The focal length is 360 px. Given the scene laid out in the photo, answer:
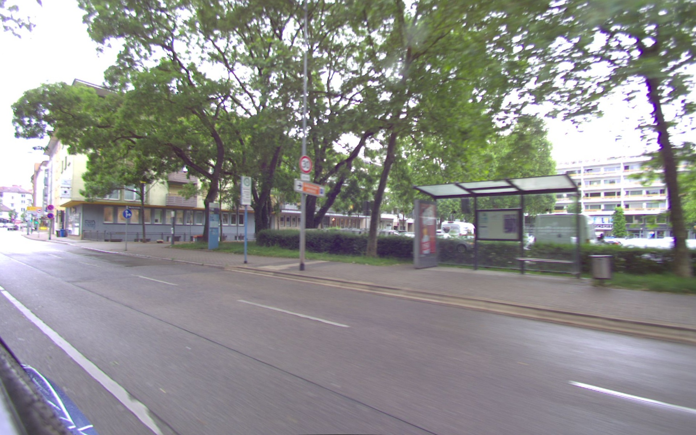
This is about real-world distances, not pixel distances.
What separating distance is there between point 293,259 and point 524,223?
9323mm

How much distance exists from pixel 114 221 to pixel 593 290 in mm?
43428

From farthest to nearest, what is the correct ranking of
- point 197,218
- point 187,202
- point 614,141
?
point 197,218, point 187,202, point 614,141

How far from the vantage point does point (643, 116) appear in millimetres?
12220

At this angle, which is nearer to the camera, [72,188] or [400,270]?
[400,270]

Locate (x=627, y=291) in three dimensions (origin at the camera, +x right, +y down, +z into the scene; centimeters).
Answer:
(641, 165, 814)

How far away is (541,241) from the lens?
14196 mm

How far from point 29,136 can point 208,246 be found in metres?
10.8

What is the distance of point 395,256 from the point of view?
16.5 m

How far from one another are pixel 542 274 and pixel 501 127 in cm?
525

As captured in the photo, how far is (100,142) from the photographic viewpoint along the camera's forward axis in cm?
2213

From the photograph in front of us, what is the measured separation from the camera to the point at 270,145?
764 inches

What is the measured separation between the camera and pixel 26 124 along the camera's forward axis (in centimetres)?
2049

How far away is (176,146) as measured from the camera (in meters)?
24.1

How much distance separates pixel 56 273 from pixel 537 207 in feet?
214

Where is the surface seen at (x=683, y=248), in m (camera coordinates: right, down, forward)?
(8.83, 0.80, 9.37)

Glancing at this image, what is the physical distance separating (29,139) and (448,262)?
22.0 m

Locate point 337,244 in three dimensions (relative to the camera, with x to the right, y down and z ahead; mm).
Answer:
(-281, 1449, 19048)

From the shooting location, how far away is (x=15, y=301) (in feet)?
22.5

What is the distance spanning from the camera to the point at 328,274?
36.9 ft

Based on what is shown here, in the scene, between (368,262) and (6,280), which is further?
(368,262)

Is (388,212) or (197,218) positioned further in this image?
(388,212)

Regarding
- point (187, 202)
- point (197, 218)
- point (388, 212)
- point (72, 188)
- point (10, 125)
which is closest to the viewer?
point (10, 125)
